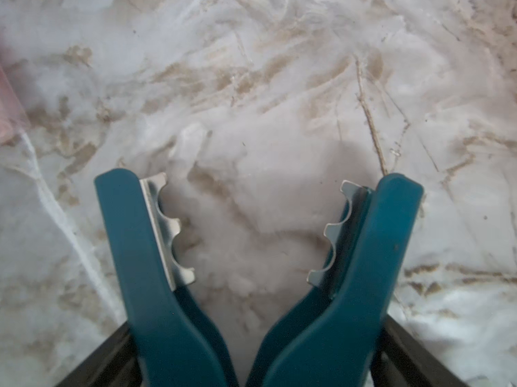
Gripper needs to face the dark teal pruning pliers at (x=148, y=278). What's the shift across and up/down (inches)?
You'd go 1.3 inches left and 1.2 inches up.
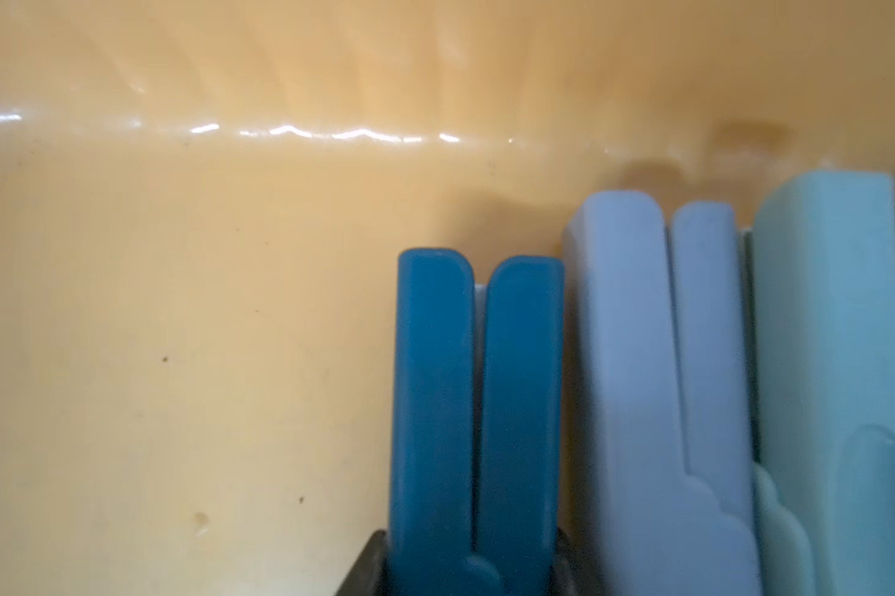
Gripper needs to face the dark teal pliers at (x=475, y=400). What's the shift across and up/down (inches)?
You'd go 0.0 inches right and 1.5 inches up.
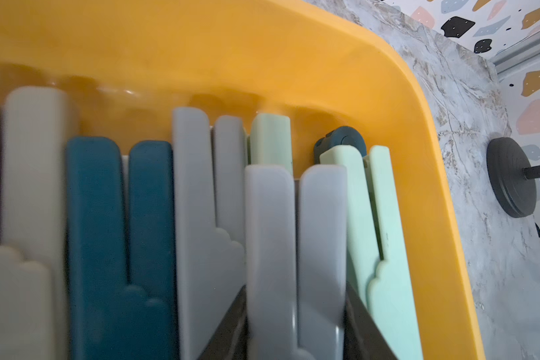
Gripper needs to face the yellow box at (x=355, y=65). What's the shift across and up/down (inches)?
You'd go 1.4 inches right and 3.2 inches up.
